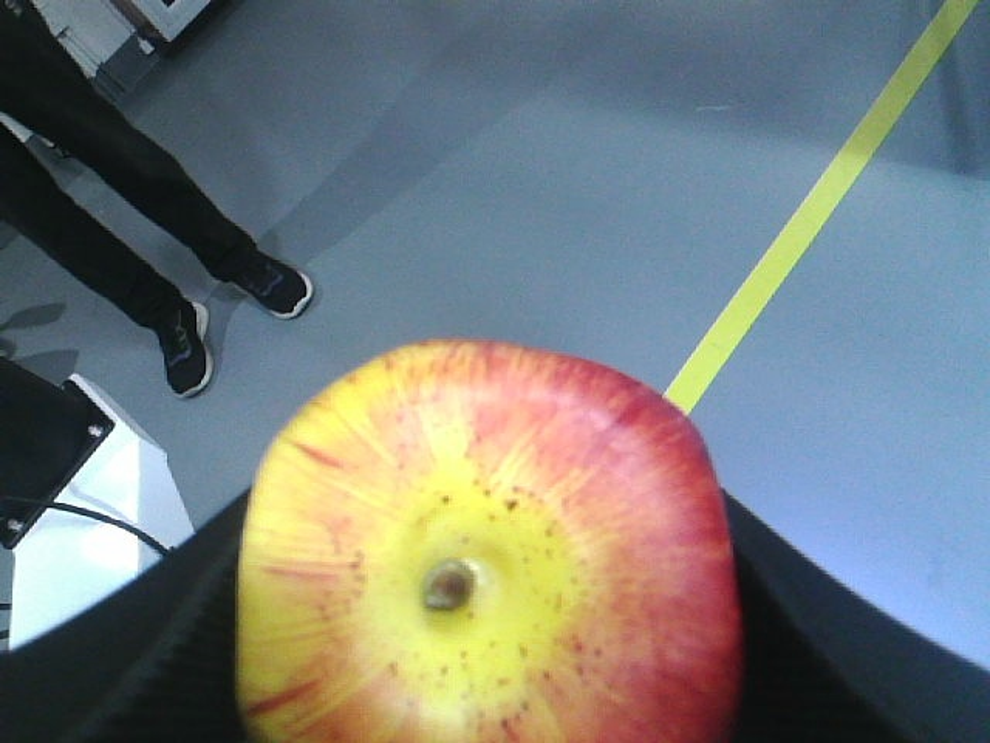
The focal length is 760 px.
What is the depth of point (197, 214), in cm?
168.5
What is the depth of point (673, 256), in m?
1.372
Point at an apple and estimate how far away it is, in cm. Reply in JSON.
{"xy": [486, 553], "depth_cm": 8.8}
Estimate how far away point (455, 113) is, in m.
1.949
